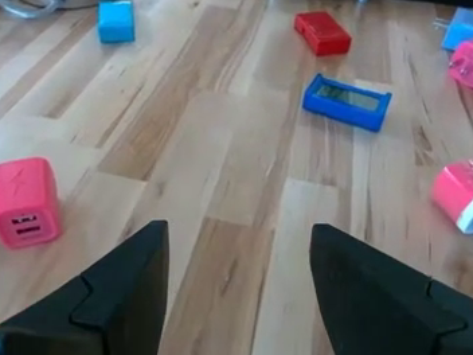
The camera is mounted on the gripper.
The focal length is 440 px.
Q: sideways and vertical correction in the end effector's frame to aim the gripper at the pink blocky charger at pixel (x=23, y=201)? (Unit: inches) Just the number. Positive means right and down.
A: (-4.1, 1.5)
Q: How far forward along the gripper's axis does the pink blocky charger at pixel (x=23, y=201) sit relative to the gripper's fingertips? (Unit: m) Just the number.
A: 0.116
